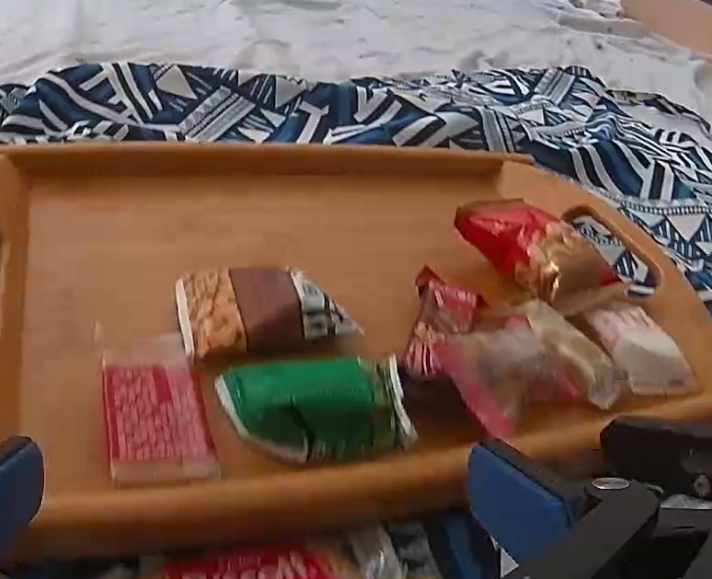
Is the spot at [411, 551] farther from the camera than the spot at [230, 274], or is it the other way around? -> spot at [230, 274]
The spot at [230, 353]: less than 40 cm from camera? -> Yes
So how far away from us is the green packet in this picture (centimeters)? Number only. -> 22.2
